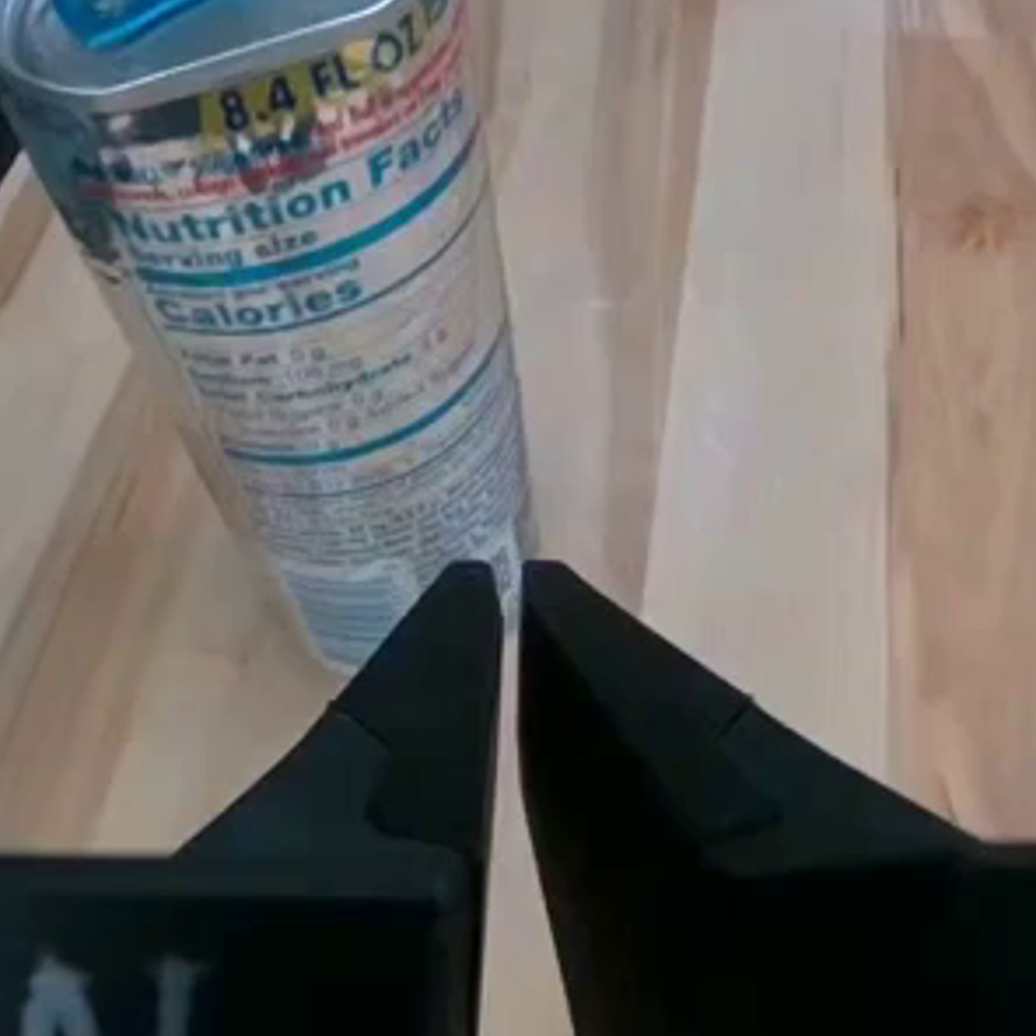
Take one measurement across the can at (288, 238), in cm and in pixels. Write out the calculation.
True size ≈ 4.7 cm
Edge pixels: (109, 297), (486, 174)
Size in the image = sqrt((486 - 109)^2 + (297 - 174)^2) = 397 px
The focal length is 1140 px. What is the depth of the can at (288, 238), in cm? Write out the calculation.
Distance = focal length * true size / size in the image = 1140 * 4.7 / 397 = 13.5 cm
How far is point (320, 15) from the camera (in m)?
0.11
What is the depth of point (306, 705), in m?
0.21
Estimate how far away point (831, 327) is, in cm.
24.8
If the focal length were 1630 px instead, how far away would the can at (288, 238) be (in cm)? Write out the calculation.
Distance = focal length * true size / size in the image = 1630 * 4.7 / 397 = 19.3 cm
